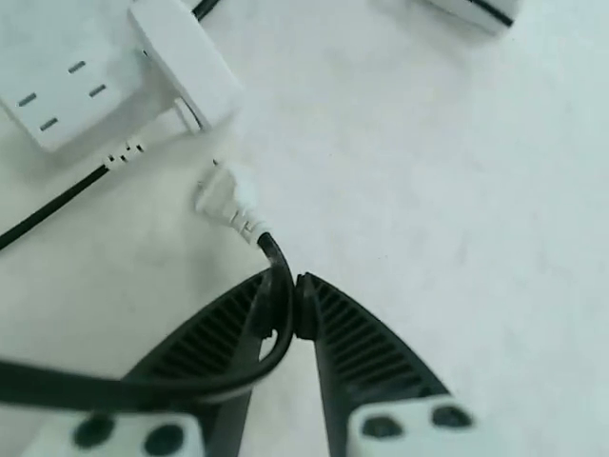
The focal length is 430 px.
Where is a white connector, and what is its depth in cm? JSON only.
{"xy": [226, 199], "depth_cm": 17.6}
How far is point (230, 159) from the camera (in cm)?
18.3
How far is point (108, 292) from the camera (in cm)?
16.1
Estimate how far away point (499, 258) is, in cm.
17.3
